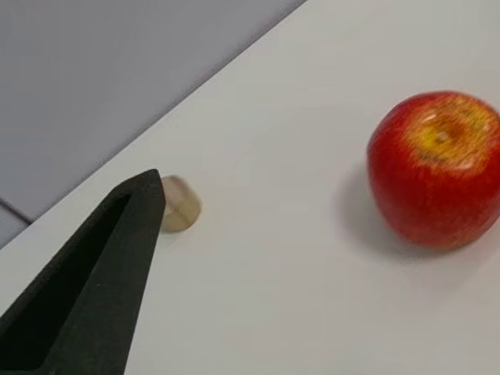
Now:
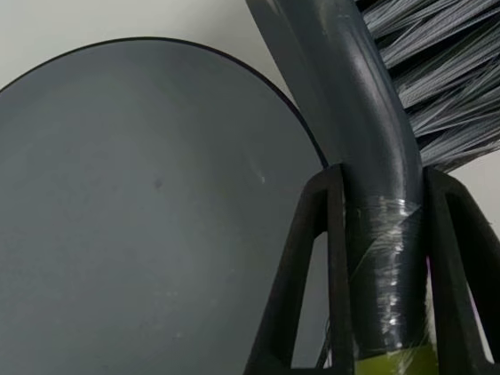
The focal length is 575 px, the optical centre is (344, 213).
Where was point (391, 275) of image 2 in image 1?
moved
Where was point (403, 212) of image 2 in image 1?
moved
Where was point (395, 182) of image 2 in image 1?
moved
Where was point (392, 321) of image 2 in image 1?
moved
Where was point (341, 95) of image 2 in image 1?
moved
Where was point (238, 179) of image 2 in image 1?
out of view
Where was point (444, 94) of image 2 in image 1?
moved
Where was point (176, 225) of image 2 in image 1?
out of view
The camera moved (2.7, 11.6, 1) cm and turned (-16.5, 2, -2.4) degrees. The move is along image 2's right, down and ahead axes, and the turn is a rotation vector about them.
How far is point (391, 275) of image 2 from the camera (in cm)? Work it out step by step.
Match in image 1: it moved, so can't triangulate
Depth by eye ≈ 11.1 cm
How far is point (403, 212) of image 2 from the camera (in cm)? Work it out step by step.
Match in image 1: it moved, so can't triangulate
Depth by eye ≈ 11.5 cm
